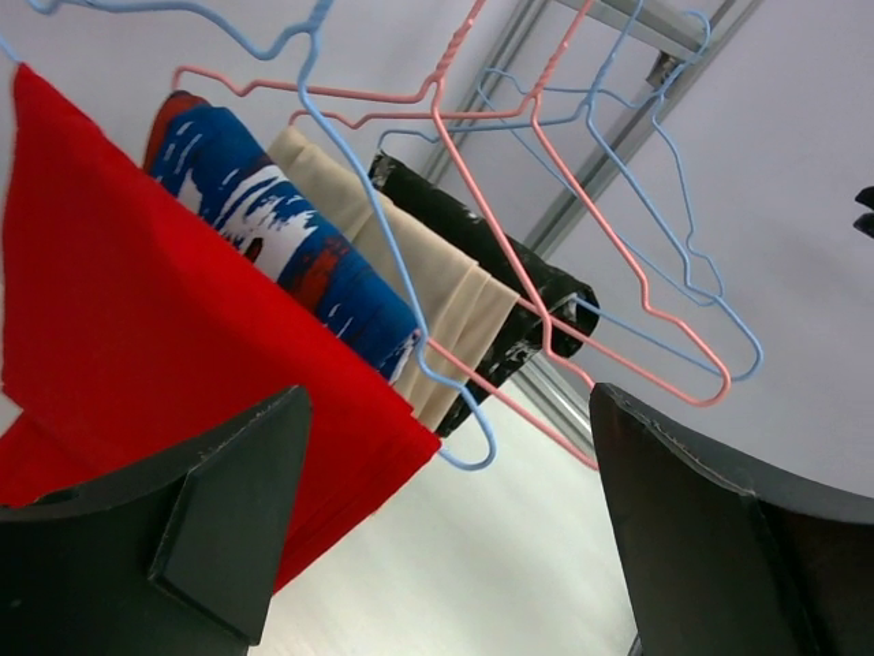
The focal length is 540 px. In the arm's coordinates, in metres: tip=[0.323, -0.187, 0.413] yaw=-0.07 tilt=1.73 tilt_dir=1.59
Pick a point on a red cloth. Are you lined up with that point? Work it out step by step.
Red cloth: pixel (137, 342)
Where the gripper would land if lowered straight down: below the image
Gap right in the image ≈ -0.119 m
Gap up in the image ≈ 0.129 m
Image right, in the arm's axes = (cos(yaw), sin(yaw)) = (cos(-0.07), sin(-0.07)) = (0.998, -0.070)
Image up, in the arm's axes = (-sin(yaw), cos(yaw)) = (0.070, 0.998)
Move = gap right × image right + gap up × image up = -0.119 × (0.998, -0.070) + 0.129 × (0.070, 0.998) = (-0.110, 0.137) m
New position = tip + move = (0.323, -0.187) + (-0.110, 0.137) = (0.213, -0.050) m
Length of the move = √((-0.110)² + 0.137²) = 0.176 m
Lined up (within 0.02 m)? 0.176 ≥ 0.02, so no
